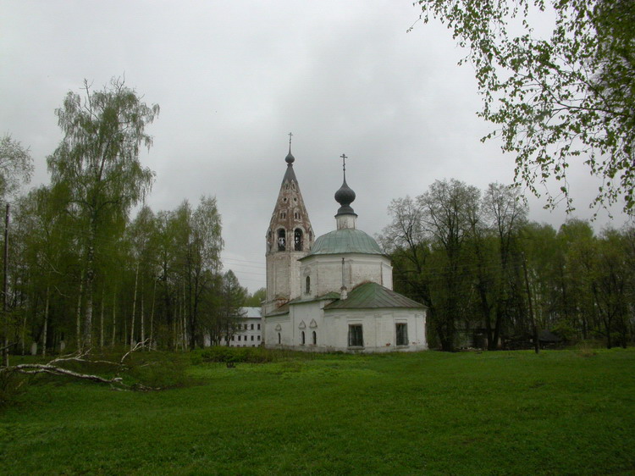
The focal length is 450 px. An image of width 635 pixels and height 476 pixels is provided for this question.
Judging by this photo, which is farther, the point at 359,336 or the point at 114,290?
the point at 359,336

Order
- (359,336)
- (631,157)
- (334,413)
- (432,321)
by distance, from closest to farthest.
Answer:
(631,157) < (334,413) < (359,336) < (432,321)

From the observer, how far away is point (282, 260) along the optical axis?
38.1m

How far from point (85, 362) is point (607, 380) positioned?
14.4 m

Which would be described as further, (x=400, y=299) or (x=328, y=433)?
(x=400, y=299)

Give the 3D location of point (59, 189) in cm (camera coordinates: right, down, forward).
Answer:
(-1033, -195, 1800)

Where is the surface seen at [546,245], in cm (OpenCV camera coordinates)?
(1917, 60, 3759)

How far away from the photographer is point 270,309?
37.4 metres

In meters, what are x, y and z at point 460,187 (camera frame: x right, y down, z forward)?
(9.59, -3.39, 30.20)

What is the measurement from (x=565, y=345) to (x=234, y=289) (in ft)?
125

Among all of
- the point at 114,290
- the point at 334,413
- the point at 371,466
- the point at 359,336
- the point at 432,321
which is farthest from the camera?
the point at 432,321

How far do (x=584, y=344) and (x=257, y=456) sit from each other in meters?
26.6

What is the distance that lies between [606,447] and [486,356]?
619 inches

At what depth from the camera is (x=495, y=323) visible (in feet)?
103

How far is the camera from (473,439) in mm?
6566

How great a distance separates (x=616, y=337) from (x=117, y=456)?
110ft

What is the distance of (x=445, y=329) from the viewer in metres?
30.4

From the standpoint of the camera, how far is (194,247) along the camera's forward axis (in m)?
29.8

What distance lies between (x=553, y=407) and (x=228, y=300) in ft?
145

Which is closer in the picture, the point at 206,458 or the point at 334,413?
the point at 206,458

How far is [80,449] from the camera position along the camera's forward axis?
655 cm

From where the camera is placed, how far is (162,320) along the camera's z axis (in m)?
34.7

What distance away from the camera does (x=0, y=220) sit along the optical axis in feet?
68.5
